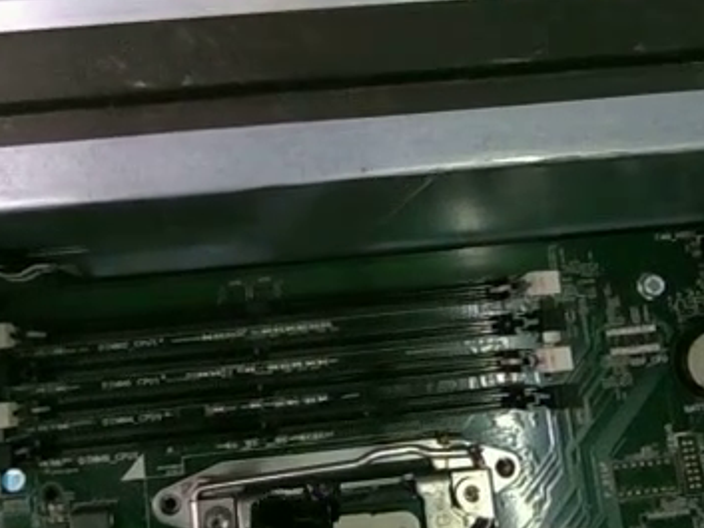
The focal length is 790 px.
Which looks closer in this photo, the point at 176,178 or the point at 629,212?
the point at 176,178

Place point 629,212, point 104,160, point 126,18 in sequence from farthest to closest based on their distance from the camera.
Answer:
point 126,18
point 629,212
point 104,160

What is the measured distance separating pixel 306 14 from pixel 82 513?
0.17 m

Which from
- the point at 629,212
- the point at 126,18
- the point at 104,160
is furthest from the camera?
the point at 126,18

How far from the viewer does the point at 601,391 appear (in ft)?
0.80

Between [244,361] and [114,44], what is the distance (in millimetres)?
155

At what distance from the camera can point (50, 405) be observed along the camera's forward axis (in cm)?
21.1

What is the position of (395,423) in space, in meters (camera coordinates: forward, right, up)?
(0.230, 0.012, -0.045)

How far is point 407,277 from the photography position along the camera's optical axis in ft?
0.77

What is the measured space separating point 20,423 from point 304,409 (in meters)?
0.08

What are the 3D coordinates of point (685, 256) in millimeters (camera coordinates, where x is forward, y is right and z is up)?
(255, 100, 3)

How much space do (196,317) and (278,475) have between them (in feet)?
0.16

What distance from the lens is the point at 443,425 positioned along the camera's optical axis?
9.15 inches

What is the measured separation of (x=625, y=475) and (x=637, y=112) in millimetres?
178

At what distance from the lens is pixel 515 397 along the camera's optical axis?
0.769 feet

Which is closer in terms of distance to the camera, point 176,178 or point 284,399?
point 176,178

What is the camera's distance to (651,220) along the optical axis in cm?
24.3

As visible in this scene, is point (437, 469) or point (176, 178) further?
point (437, 469)

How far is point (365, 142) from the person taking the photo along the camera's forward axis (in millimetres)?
83

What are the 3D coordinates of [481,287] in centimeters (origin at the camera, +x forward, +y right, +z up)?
(23.7, 3.7, -0.7)

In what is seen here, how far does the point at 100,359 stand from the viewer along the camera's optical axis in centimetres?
21.7

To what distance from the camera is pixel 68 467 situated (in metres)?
0.21
